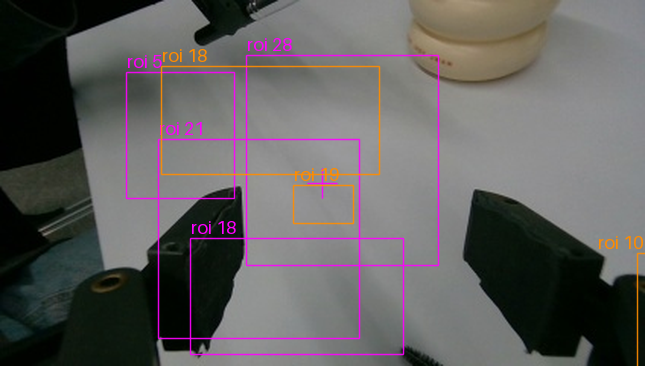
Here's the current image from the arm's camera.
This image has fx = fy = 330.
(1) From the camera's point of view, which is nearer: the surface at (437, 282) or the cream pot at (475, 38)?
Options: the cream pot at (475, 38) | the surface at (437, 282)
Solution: the surface at (437, 282)
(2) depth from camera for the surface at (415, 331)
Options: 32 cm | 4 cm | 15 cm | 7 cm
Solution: 15 cm
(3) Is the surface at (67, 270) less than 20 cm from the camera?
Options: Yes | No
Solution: No
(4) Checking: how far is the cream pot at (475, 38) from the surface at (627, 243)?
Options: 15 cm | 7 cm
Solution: 15 cm
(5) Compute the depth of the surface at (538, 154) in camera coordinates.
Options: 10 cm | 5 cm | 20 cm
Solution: 20 cm
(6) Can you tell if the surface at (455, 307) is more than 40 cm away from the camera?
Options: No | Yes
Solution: No
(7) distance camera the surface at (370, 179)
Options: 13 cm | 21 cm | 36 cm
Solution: 21 cm
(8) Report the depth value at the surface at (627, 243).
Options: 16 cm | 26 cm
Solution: 16 cm
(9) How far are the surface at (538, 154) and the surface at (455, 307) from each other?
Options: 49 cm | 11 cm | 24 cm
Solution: 11 cm
